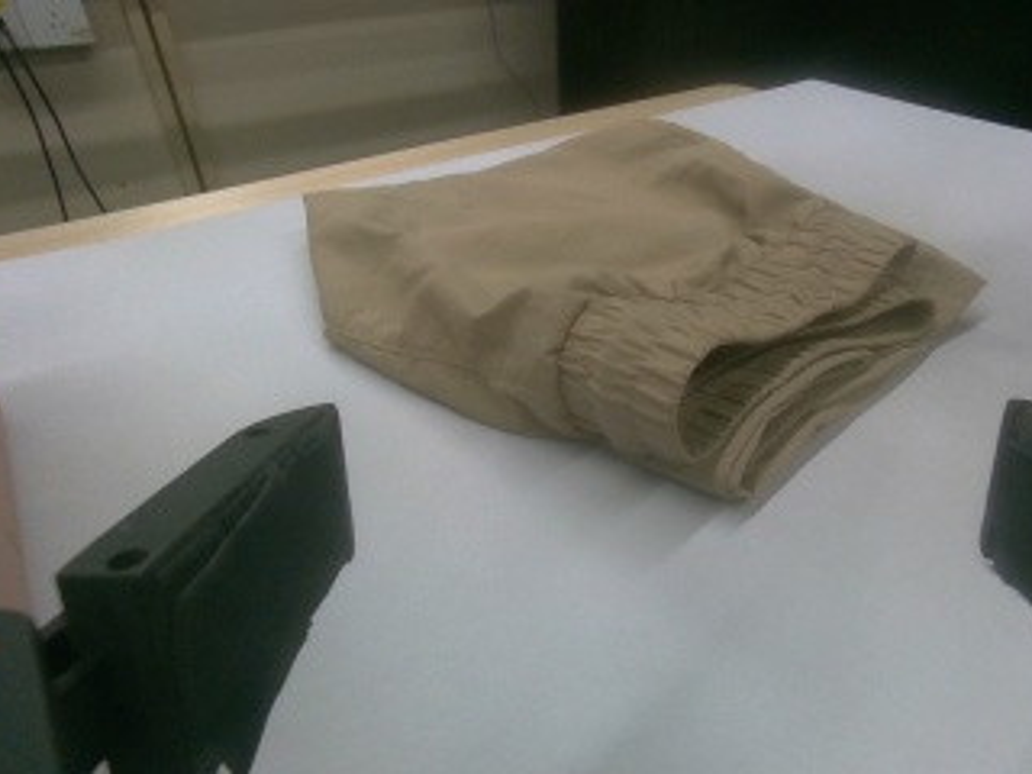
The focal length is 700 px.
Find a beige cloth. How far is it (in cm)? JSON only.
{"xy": [614, 291], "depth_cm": 24.0}
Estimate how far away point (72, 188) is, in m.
1.192
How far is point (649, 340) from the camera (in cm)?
21.0
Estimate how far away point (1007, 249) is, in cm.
37.2
